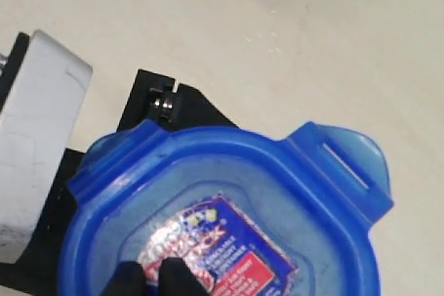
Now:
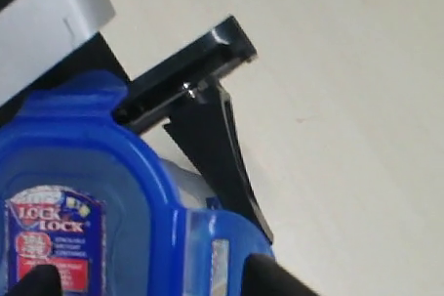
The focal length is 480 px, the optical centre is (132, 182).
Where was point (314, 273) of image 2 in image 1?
out of view
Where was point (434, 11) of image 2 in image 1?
[336, 84]
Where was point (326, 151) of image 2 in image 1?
hidden
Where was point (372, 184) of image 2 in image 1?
hidden
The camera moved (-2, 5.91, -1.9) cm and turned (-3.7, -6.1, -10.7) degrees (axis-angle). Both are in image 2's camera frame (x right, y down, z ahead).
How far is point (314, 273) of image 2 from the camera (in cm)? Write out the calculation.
In image 1: out of view, so can't triangulate
Depth: about 30.7 cm
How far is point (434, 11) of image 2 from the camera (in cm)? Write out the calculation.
In image 1: (336, 84)
Lens distortion: small
Without the rotation = (336, 84) rotated by (3.7, 6.1, 10.7) degrees = (422, 93)
Parallax in y = 93 - 11 = 82 px
Pixels from centre = 93 - 182 = -89 px
Depth = (focal length * move down - pixels from centre * move ahead) / parallax = (480 * 5.91 - (-89) * (-1.9)) / 82 = (2836.8 - 169.1) / 82 = 2667.7 / 82 = 32.5 cm
